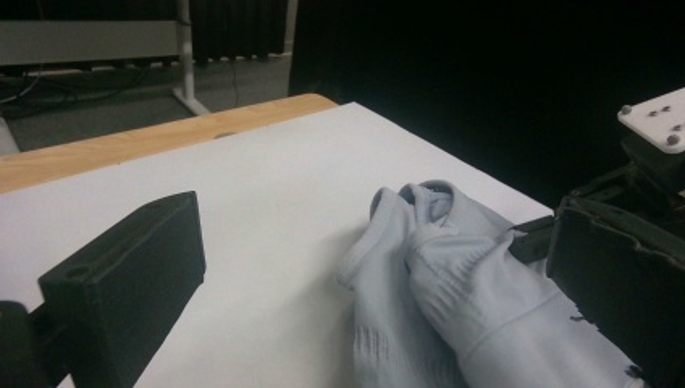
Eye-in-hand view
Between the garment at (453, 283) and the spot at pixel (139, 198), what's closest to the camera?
garment at (453, 283)
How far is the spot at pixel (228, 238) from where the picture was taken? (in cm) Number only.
32.8
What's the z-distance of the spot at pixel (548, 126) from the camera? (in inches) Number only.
32.5
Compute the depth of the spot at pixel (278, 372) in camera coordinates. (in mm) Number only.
242
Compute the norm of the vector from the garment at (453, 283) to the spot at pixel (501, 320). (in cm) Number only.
3.5
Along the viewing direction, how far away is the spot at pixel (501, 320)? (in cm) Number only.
21.0
